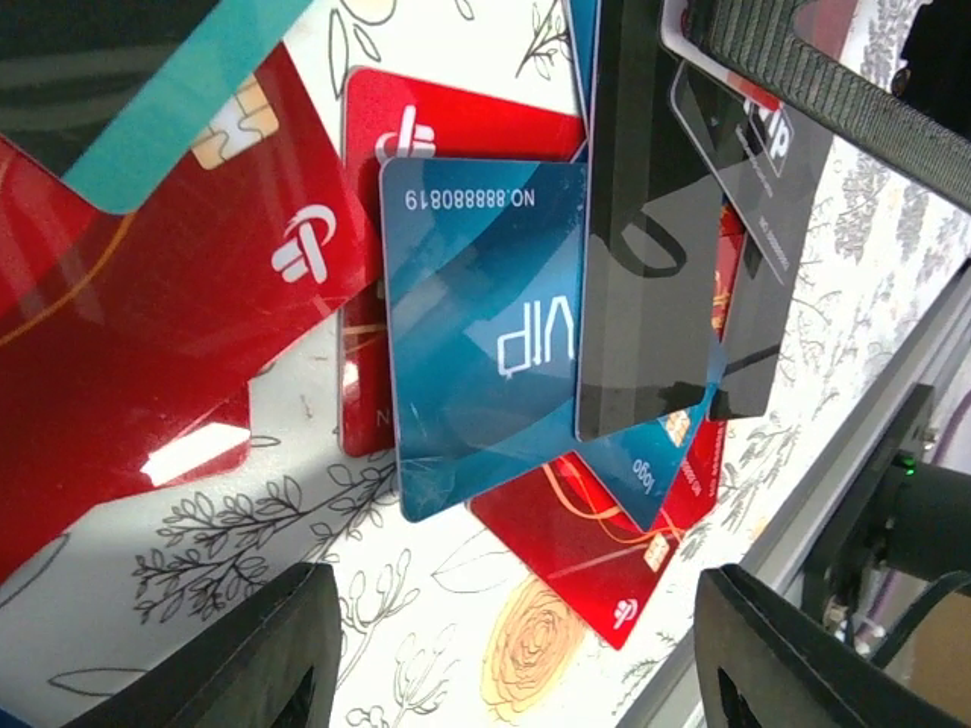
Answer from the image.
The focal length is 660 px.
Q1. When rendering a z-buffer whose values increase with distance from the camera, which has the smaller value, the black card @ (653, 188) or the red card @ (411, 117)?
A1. the red card

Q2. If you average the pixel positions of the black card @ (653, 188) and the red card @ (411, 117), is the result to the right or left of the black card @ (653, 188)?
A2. left

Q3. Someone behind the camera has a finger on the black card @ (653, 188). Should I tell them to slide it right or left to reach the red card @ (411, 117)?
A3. left

